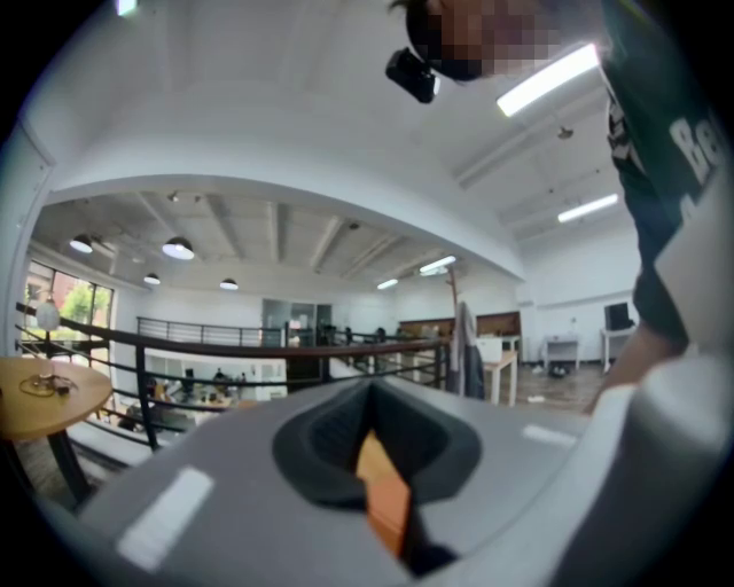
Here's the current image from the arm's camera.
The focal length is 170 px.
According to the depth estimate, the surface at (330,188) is 1.24 m from the camera.
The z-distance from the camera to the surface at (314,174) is 1.19 m.
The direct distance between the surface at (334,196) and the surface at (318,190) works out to 0.13 m.
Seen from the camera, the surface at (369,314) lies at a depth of 6.75 m.
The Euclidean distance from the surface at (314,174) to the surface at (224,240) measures 4.25 m.
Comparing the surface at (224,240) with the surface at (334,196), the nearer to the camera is the surface at (334,196).
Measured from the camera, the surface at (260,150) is 1.01 m away.
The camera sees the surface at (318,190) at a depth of 1.19 m.
